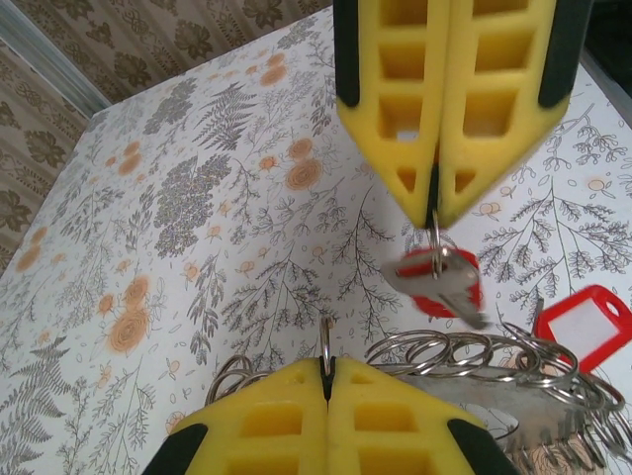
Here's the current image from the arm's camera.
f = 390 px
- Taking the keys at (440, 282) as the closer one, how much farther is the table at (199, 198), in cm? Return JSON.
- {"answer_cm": 32.6}
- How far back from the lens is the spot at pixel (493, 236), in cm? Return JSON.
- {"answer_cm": 26.2}
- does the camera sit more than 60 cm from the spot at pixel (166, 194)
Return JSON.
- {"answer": false}
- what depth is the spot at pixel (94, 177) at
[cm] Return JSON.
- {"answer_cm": 57.1}
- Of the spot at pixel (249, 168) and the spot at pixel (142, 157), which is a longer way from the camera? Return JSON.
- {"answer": "spot at pixel (142, 157)"}
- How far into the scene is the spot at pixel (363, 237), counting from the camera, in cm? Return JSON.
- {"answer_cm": 30.7}
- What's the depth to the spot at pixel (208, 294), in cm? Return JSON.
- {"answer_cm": 34.1}
